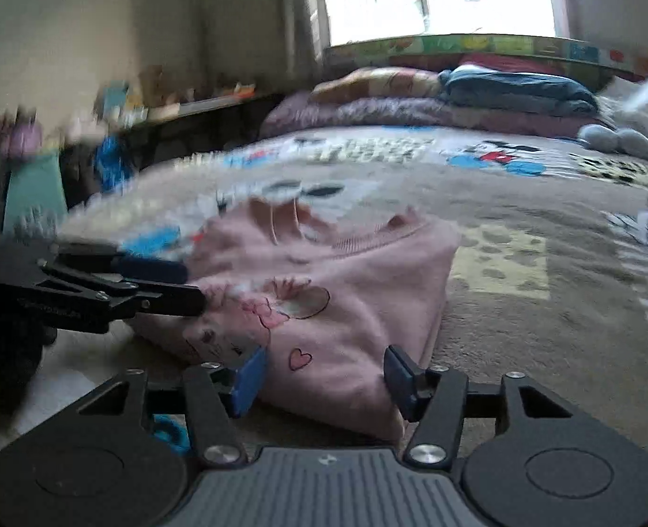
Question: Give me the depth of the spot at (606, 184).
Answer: That's 0.417 metres.

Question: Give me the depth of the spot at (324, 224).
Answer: That's 0.294 metres.

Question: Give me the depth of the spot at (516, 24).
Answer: That's 1.200 metres.

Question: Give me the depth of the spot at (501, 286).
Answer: That's 0.234 metres.

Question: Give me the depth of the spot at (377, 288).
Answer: That's 0.186 metres.

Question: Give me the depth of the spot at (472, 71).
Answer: That's 1.042 metres.

